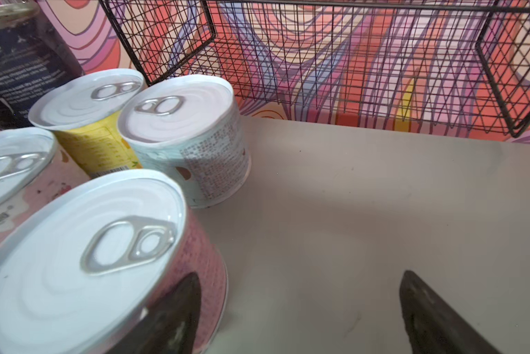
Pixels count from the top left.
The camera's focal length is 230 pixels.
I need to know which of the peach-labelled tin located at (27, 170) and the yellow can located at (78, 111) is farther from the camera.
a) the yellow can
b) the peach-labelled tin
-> a) the yellow can
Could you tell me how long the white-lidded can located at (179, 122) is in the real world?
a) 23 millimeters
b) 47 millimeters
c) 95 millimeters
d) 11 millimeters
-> c) 95 millimeters
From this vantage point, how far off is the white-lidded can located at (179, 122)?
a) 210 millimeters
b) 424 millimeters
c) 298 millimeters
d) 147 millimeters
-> d) 147 millimeters
